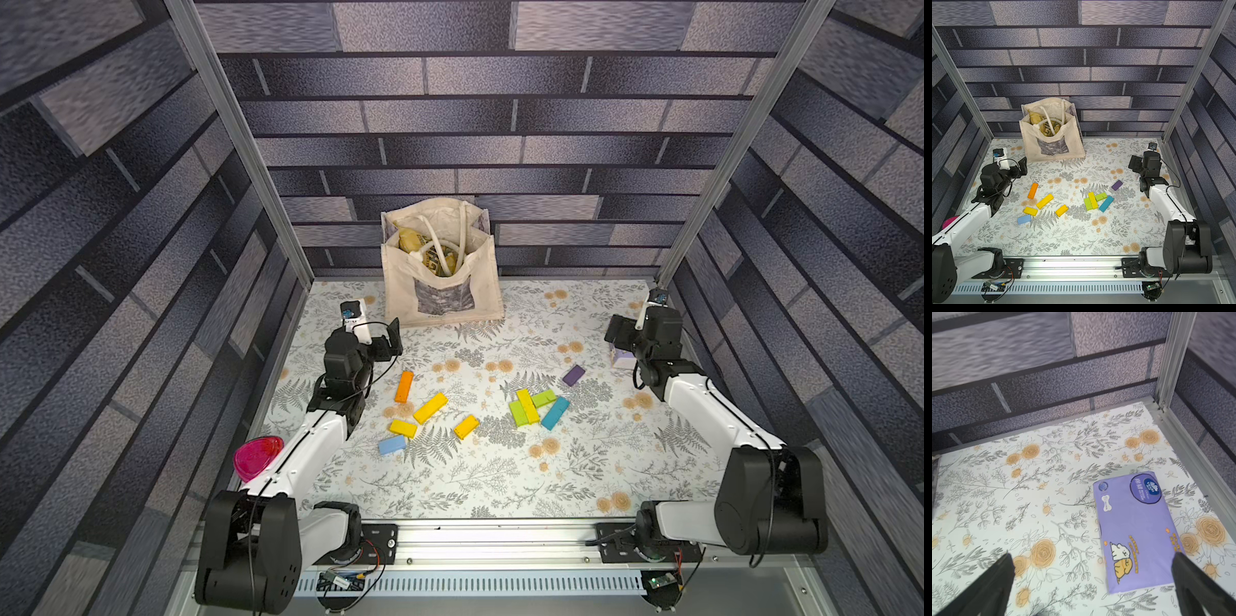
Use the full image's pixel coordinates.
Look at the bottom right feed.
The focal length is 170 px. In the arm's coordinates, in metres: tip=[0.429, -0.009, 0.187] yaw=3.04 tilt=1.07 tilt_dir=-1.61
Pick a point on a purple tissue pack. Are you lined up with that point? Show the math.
Purple tissue pack: at (1136, 531)
Where the gripper would land, going straight down: (1104, 580)
Error right in the picture ≈ 0.045 m
Error up in the picture ≈ 0.046 m
Picture right, in the arm's axes = (cos(yaw), sin(yaw)) = (cos(3.04), sin(3.04)) = (-0.995, 0.101)
Picture up, in the arm's axes = (-sin(yaw), cos(yaw)) = (-0.101, -0.995)
Move = error right × picture right + error up × picture up = 0.045 × (-0.995, 0.101) + 0.046 × (-0.101, -0.995) = (-0.049, -0.041) m
Target = tip + move = (0.429, -0.009) + (-0.049, -0.041) = (0.380, -0.050) m
Distance to move = √((-0.049)² + (-0.041)²) = 0.064 m
Lined up (within 0.02 m)? 0.064 ≥ 0.02, so no
